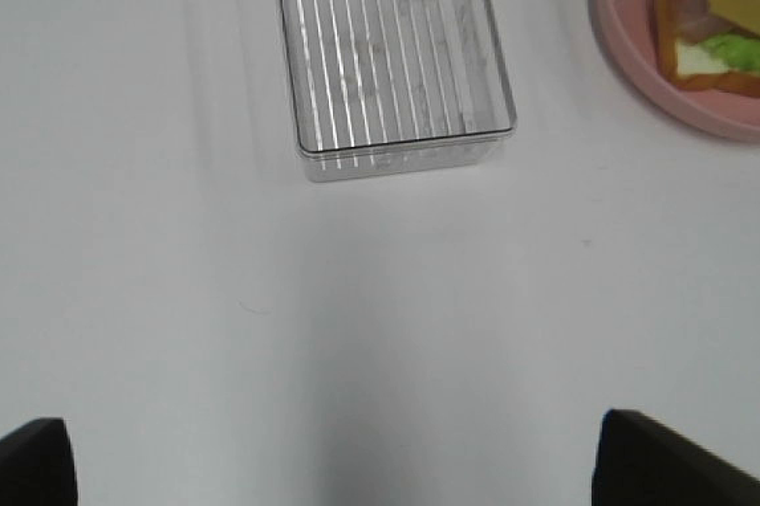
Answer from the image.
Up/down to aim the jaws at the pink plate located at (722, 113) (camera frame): Up
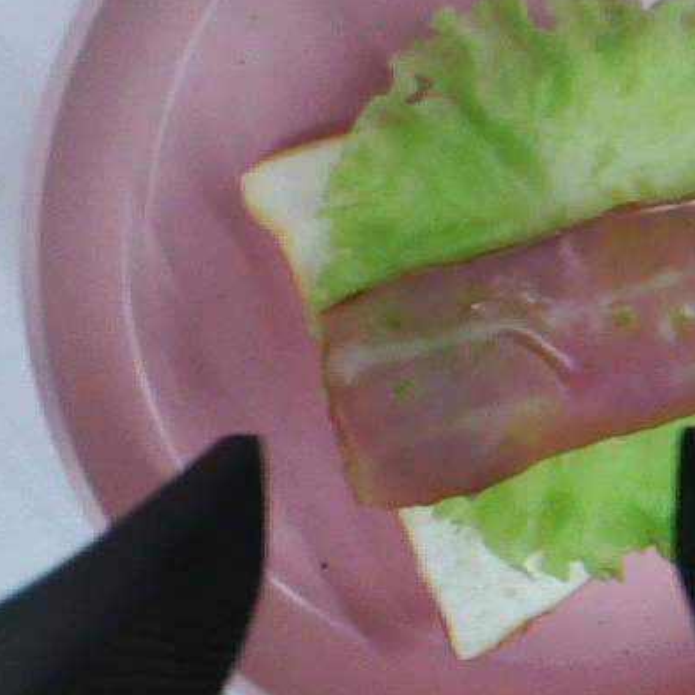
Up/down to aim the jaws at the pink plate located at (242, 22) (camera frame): Up
